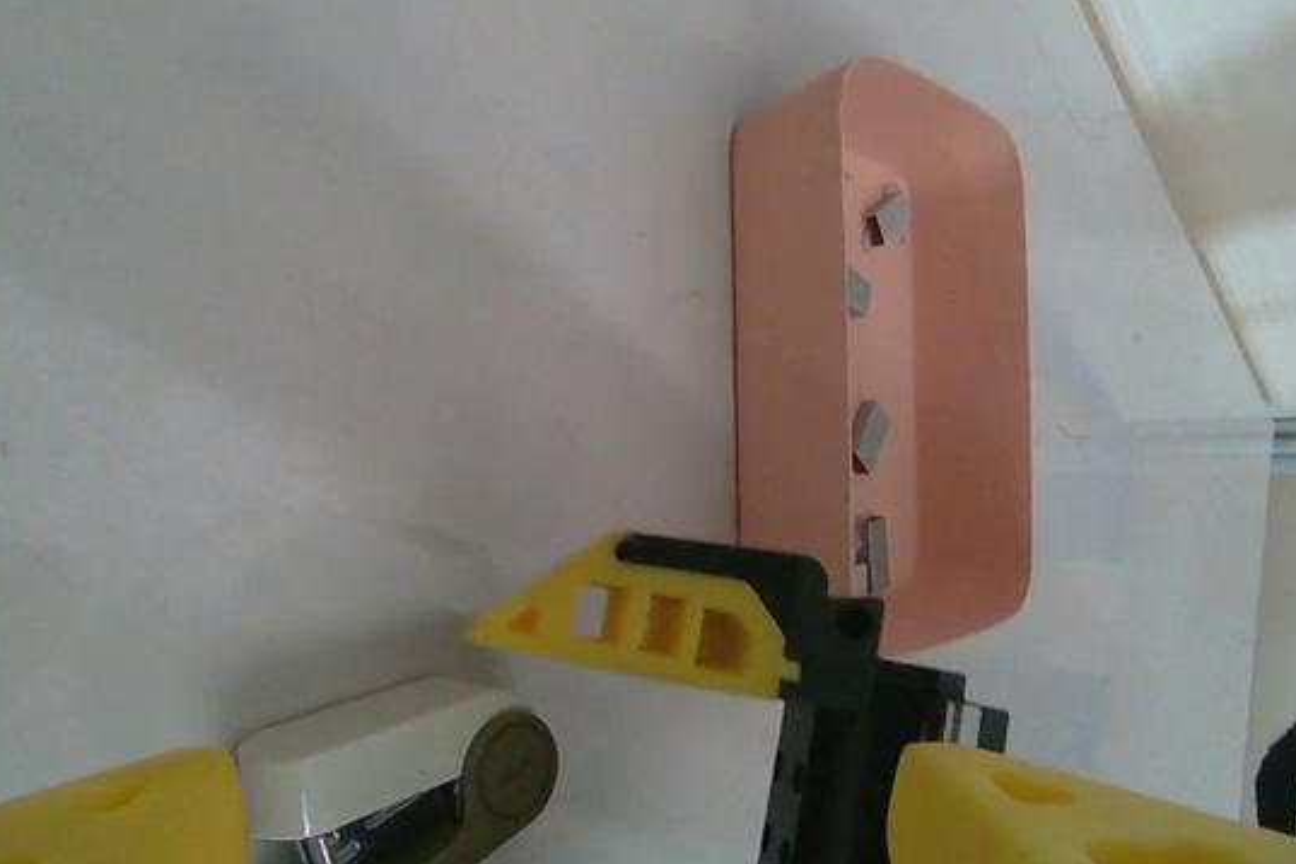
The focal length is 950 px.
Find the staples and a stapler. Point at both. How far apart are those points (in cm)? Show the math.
Staples: at (870, 435), depth ≈ 34.5 cm
Stapler: at (401, 800), depth ≈ 18.9 cm
Offset across the image ≈ 16.3 cm
Depth offset = 34.5 - 18.9 = 15.6 cm
Total distance = √(offset across the image² + depth offset²) = √(16.3² + 15.6²) = 22.6 cm
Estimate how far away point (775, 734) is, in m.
0.31
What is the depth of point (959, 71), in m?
0.42
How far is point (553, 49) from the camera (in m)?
0.25
